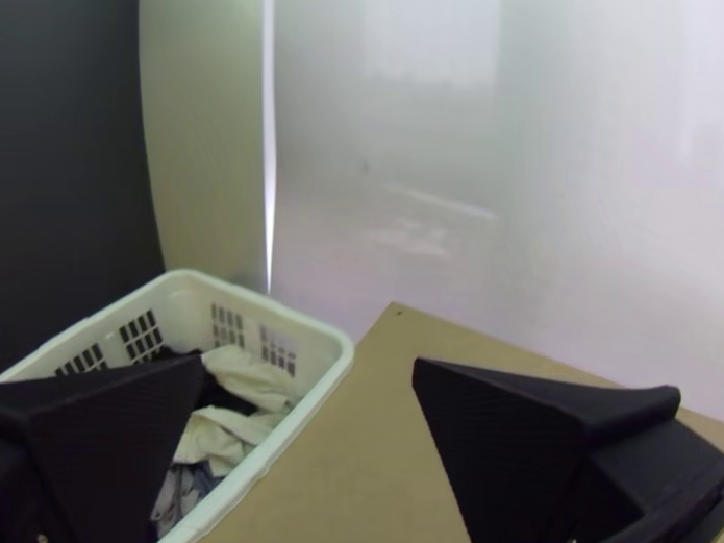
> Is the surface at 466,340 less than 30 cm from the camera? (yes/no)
No.
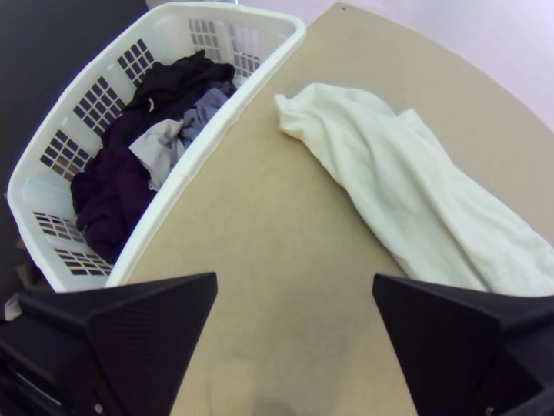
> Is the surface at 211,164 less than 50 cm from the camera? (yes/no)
Yes.
